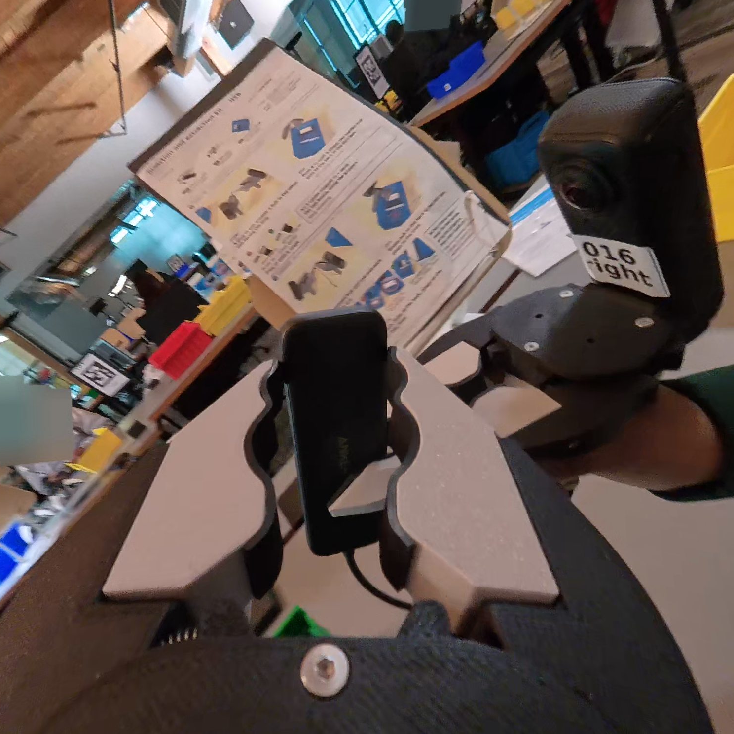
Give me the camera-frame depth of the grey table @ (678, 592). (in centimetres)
~31.6 cm
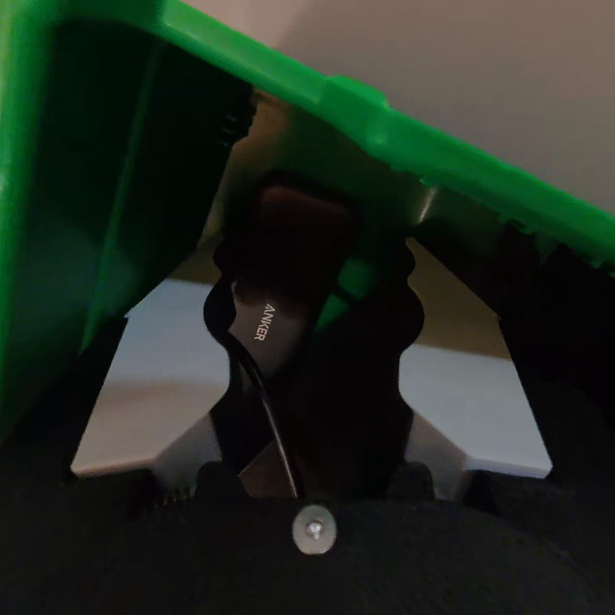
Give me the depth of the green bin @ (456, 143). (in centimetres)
~3.8 cm
